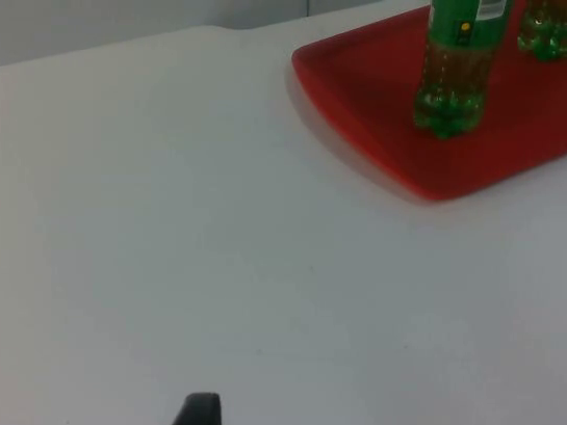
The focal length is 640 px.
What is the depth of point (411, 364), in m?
0.441
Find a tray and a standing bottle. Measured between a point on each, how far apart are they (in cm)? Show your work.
Tray: pixel (369, 115), depth ≈ 60.8 cm
Standing bottle: pixel (453, 73), depth ≈ 53.4 cm
Difference across the image ≈ 5.6 cm
Depth difference = 60.8 − 53.4 = 7.4 cm
Total distance = √(difference across the image² + depth difference²) = √(5.6² + 7.4²) = 9.3 cm
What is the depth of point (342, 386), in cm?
43.3
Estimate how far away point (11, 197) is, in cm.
56.9
